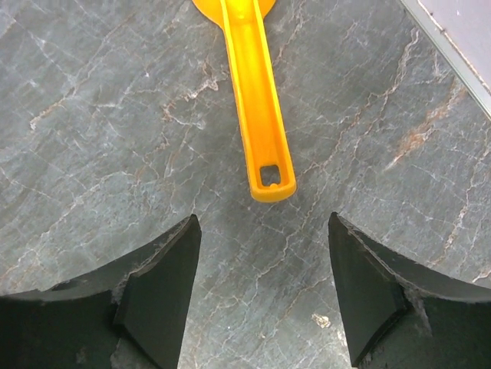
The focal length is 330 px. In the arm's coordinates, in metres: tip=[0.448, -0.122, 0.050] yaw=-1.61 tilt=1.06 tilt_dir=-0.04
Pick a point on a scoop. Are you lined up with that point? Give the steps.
Scoop: pixel (255, 111)
Spot straight below the gripper: (264, 227)
Offset right in the picture: about -0.004 m
Offset up in the picture: about 0.059 m
Picture right, in the arm's axes = (cos(yaw), sin(yaw)) = (cos(-1.61), sin(-1.61)) = (-0.039, -0.999)
Picture up, in the arm's axes = (-sin(yaw), cos(yaw)) = (0.999, -0.039)
Move = offset right * picture right + offset up * picture up = -0.004 * (-0.039, -0.999) + 0.059 * (0.999, -0.039) = (0.059, 0.002) m
Target = tip + move = (0.448, -0.122) + (0.059, 0.002) = (0.507, -0.120) m
Distance to move = sqrt(0.059^2 + 0.002^2) = 0.059 m
Lined up (within 0.02 m)? 0.059 >= 0.02, so no
